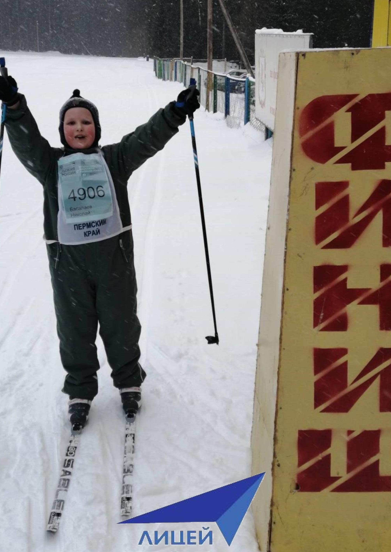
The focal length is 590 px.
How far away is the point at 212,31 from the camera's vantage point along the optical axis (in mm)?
24593

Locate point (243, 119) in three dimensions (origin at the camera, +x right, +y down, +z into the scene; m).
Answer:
(1.17, -3.82, 14.43)

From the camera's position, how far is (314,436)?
223cm

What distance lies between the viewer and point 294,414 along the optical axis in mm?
2214

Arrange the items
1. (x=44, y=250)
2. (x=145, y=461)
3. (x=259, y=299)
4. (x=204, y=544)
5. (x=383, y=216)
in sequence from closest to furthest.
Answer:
(x=383, y=216), (x=204, y=544), (x=145, y=461), (x=259, y=299), (x=44, y=250)

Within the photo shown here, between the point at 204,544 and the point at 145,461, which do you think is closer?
the point at 204,544

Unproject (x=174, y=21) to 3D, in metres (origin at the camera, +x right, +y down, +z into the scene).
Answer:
(-2.08, -25.48, 58.50)

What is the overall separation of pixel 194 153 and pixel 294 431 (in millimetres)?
1593

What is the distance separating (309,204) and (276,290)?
14.5 inches

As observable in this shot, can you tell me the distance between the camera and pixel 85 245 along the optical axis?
3.09 m

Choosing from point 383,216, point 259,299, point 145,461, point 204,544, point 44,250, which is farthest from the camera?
point 44,250

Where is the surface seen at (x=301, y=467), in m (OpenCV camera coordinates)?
(0.40, 0.71, 2.25)

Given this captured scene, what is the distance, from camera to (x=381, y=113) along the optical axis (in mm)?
1928

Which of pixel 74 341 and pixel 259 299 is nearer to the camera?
pixel 74 341

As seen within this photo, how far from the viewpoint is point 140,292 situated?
521 centimetres

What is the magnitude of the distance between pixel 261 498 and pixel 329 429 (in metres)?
0.49

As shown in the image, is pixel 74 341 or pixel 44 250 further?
pixel 44 250

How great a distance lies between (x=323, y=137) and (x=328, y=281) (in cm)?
50

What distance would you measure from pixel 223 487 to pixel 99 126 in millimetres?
1936

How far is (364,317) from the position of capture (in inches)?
83.5

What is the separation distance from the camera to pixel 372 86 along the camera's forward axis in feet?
6.30

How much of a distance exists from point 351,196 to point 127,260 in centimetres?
152

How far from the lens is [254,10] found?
39103 mm
